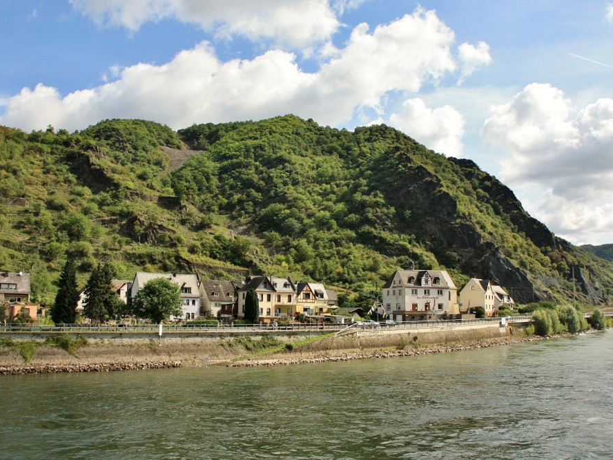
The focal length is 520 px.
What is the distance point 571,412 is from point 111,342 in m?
38.5

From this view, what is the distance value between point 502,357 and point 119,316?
45.7 meters

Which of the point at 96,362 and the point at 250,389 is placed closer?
the point at 250,389

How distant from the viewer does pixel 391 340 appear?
65.1 m

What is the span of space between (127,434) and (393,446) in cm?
1368

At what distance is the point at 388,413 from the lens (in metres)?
32.3

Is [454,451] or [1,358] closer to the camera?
[454,451]

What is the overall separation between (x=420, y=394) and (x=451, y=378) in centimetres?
883

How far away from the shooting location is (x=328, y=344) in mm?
59929

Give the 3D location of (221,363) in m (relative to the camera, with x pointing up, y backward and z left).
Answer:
(-13.26, -51.47, 8.45)

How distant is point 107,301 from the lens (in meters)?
59.6

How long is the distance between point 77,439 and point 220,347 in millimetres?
27595

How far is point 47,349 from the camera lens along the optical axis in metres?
46.0

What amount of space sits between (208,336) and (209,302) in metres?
25.4

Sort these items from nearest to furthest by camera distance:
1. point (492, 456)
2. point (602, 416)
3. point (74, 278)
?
1. point (492, 456)
2. point (602, 416)
3. point (74, 278)

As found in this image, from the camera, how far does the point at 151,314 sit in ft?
194

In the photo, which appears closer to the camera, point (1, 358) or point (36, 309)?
point (1, 358)

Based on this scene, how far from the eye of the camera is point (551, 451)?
2547cm

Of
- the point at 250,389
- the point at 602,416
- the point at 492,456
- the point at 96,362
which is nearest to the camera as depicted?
the point at 492,456

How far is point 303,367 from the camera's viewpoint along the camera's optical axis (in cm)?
5146

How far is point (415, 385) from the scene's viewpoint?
42.1m

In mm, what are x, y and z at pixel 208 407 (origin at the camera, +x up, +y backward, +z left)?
(-11272, -33022, 6256)

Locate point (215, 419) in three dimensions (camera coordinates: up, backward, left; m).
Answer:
(-11.01, -30.16, 5.31)
